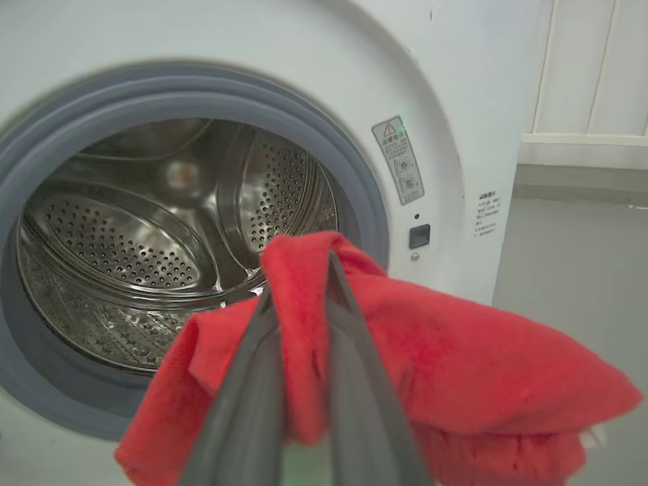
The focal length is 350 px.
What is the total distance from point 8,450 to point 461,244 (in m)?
0.448

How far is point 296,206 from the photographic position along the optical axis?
2.413ft

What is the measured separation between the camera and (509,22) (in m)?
0.270

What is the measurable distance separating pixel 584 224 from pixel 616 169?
24.28 inches

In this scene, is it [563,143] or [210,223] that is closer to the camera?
[210,223]

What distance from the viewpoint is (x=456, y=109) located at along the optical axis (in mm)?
286

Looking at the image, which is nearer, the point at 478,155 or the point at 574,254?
the point at 478,155

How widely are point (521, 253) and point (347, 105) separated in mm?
1125

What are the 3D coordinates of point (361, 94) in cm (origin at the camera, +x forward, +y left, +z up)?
(26.8, -2.8, 11.3)

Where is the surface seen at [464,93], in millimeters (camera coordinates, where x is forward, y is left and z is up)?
(281, -111, 119)

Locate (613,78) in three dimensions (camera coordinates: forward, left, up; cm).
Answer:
(151.6, -125.8, 71.4)

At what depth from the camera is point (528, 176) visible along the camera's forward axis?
1.598 metres

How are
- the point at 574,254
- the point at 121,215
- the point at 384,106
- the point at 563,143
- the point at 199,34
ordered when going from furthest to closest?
the point at 563,143
the point at 574,254
the point at 121,215
the point at 384,106
the point at 199,34

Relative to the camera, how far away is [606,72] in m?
1.509

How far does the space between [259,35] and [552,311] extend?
39.87 inches

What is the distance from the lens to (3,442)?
0.913 feet

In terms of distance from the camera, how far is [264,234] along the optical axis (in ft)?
2.375

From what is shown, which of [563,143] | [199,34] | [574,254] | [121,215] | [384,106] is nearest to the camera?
[199,34]

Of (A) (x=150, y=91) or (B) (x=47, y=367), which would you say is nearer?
(A) (x=150, y=91)

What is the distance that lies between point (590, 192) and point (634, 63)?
1.923 ft

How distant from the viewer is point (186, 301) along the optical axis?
70.5 centimetres

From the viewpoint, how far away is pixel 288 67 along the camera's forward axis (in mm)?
240

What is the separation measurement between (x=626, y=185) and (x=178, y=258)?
1.814m
